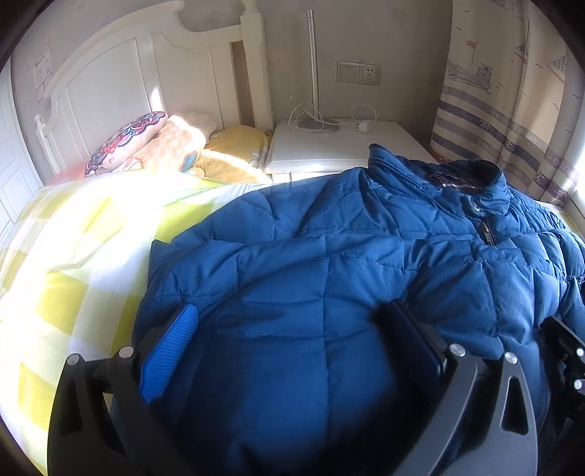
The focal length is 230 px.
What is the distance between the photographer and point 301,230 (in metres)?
0.155

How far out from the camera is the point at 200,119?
0.707 metres

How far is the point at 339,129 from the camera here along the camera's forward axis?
2.312 feet

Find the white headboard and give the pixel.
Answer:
(121,81)

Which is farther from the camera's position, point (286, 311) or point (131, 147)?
point (131, 147)

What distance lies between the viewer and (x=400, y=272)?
0.121 metres

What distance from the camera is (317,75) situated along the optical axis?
0.681 meters

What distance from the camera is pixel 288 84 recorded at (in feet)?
2.327

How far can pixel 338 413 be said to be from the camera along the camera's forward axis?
69 mm

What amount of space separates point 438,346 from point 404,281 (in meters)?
0.054

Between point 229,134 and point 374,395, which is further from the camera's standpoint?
point 229,134

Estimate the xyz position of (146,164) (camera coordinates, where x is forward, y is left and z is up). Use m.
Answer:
(0.509, 0.402, 0.211)

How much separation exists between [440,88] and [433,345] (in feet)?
3.467

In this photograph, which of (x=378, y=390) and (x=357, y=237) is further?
(x=357, y=237)

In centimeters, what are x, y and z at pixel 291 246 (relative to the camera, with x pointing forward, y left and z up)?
(12.9, 0.0, -0.3)

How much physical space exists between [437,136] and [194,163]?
794 millimetres

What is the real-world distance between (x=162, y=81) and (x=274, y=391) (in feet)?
3.352

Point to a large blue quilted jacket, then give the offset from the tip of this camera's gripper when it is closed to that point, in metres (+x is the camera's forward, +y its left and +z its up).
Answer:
(329, 264), offset (-0.010, -0.020, 0.022)

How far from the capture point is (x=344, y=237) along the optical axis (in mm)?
140

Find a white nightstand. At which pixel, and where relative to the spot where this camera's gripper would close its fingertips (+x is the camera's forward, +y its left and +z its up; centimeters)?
(329,147), offset (48.7, -10.9, 30.8)
